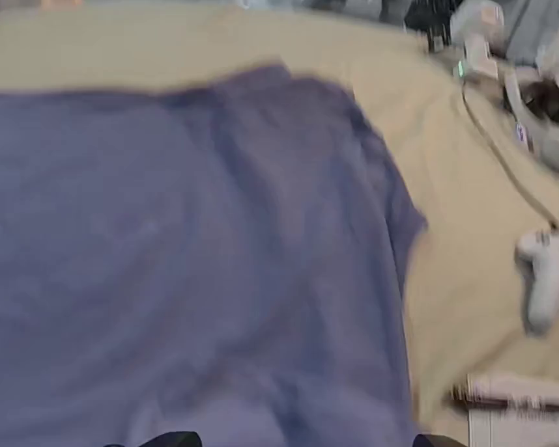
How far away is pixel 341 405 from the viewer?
206 mm

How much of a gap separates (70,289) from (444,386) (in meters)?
0.276

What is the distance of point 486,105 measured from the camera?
593mm

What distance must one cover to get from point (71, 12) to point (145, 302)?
0.878 metres

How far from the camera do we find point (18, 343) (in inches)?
8.10

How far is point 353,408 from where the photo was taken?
20.5cm

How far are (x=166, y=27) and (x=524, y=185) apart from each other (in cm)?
67.2

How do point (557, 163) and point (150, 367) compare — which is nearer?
point (150, 367)

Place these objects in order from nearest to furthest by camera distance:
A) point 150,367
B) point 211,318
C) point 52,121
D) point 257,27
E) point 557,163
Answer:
1. point 150,367
2. point 211,318
3. point 52,121
4. point 557,163
5. point 257,27

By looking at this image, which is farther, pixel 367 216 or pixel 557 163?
pixel 557 163

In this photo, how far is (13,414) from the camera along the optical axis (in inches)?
6.81

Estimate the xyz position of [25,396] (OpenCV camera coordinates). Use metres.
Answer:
(-0.165, 0.102, 0.183)

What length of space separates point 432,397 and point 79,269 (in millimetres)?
271

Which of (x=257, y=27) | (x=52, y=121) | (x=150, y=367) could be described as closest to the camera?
(x=150, y=367)

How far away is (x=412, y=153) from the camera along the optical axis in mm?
420

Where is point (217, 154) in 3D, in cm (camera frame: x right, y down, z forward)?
(-6.2, -6.9, 36.5)

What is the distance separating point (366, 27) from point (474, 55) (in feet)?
0.947

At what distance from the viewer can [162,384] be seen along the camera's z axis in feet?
0.666

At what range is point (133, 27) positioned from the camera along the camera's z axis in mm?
642

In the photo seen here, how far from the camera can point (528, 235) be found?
1.095 feet

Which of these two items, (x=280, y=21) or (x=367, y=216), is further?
(x=280, y=21)

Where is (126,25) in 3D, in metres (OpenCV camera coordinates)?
(-0.314, -0.410, 0.655)

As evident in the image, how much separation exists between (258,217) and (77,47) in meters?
0.526
